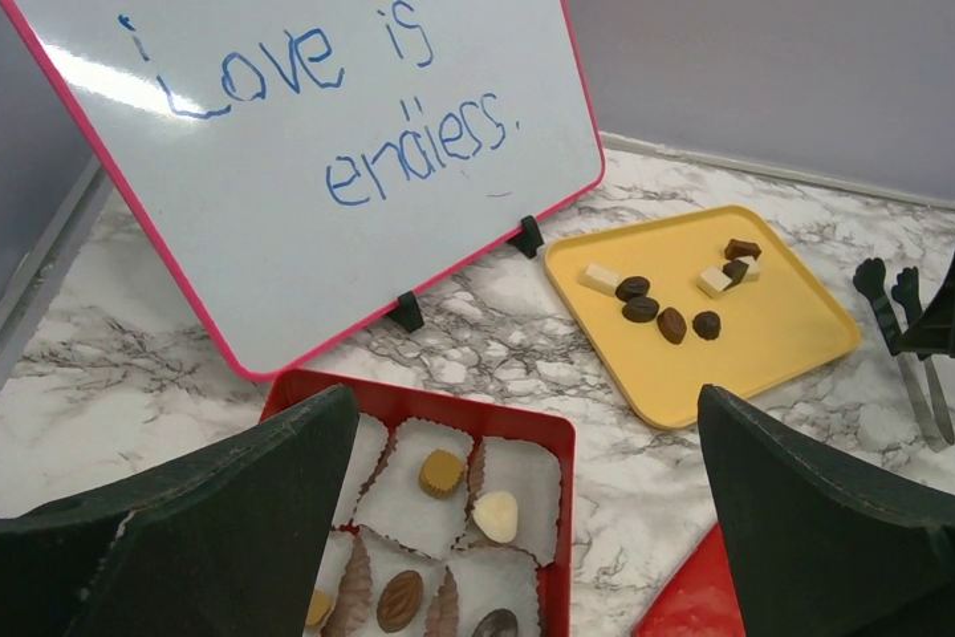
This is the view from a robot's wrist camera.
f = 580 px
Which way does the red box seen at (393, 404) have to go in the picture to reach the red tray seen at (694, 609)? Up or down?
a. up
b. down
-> b
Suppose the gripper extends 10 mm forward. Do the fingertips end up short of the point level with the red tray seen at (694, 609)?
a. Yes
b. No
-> a
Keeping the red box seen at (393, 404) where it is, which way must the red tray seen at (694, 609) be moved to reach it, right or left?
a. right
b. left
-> b
